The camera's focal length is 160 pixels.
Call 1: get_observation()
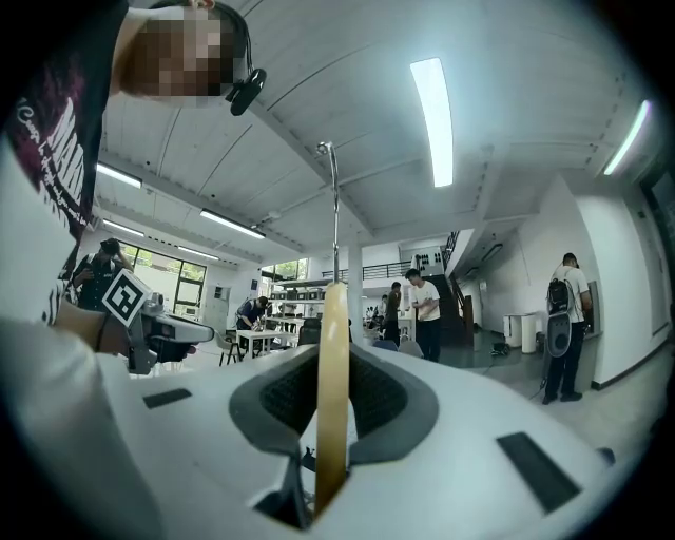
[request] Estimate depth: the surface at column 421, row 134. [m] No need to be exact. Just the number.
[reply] 1.2
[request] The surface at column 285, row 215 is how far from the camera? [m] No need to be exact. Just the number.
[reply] 2.7
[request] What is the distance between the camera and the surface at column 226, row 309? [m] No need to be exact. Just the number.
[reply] 4.9
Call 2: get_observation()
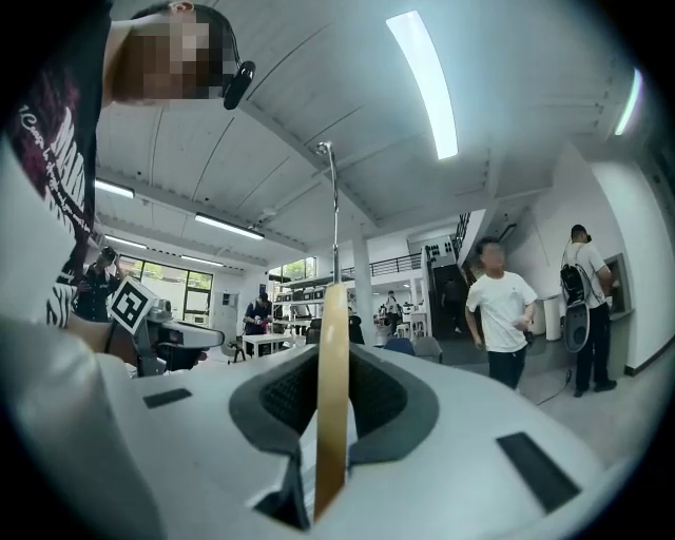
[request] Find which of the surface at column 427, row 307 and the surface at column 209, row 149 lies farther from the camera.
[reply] surface at column 427, row 307
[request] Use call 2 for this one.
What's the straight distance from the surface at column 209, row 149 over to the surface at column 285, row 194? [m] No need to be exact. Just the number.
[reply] 1.2
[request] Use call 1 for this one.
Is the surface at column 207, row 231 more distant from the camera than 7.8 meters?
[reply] No.
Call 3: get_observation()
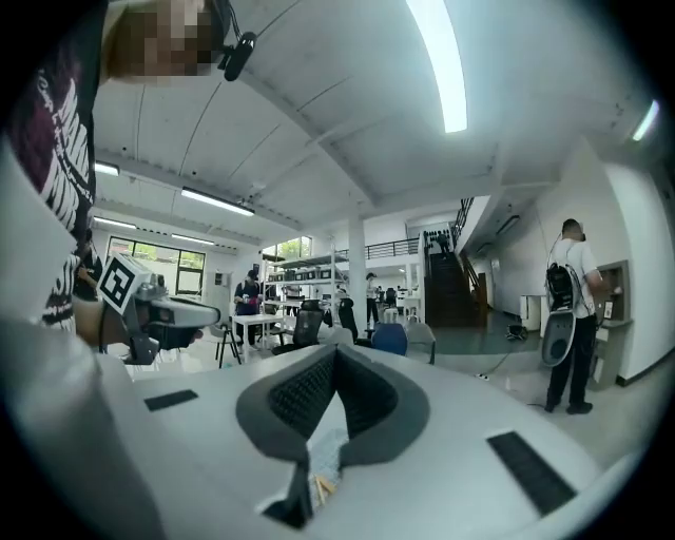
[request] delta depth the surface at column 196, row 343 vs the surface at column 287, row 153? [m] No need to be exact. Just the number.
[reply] 1.0
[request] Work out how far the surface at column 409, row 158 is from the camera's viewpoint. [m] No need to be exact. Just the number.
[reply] 1.7
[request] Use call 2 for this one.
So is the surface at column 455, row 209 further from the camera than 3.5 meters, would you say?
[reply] No.
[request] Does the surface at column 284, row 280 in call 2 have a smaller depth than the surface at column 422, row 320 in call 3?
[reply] No.
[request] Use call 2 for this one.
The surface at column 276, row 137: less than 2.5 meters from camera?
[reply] Yes.
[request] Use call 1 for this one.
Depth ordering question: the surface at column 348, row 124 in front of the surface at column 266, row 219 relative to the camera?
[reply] Yes.
